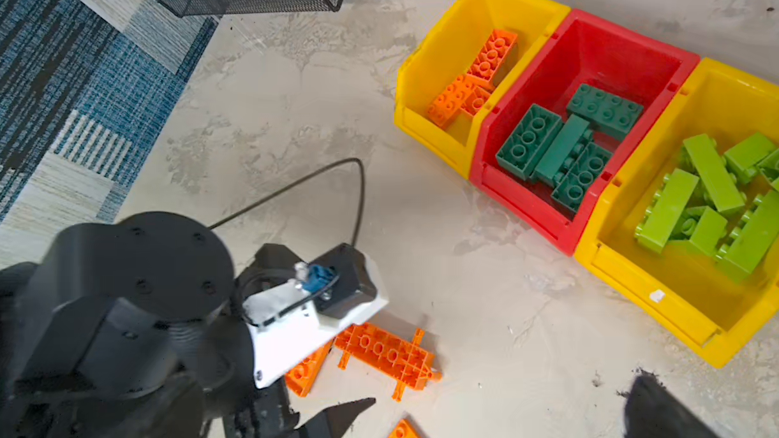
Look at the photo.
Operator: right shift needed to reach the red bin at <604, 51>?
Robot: yep
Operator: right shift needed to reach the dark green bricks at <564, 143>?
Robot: yep
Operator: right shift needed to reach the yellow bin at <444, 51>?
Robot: yep
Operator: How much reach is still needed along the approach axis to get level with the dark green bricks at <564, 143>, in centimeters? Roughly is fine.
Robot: The dark green bricks at <564, 143> is 31 cm ahead.
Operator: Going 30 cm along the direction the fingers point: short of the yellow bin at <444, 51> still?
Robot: yep
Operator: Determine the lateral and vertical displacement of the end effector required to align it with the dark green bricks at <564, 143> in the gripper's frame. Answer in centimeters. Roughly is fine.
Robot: To center the dark green bricks at <564, 143> on the tool axis, the gripper moves 14 cm to the right and 8 cm down.
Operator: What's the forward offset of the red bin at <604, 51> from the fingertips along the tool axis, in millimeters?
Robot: 350 mm from the fingertips.
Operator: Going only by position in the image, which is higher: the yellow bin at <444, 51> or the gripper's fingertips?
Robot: The yellow bin at <444, 51> is higher in the image.
